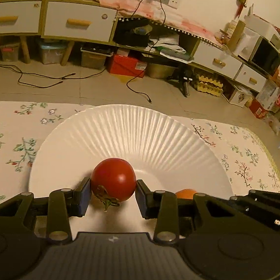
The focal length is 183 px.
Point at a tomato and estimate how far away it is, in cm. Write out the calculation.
Location: (113, 179)
Edges: (94, 195), (132, 167)
Span in the image = sqrt((132 - 94)^2 + (195 - 167)^2) = 47 px
Actual span ≈ 3.8 cm
Distance = focal length * actual span / span in the image = 183 * 3.8 / 47 = 14.8 cm
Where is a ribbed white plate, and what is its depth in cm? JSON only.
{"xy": [131, 130], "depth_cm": 22.3}
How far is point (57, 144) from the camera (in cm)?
17.0
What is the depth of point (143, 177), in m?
0.206
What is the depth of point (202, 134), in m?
0.299
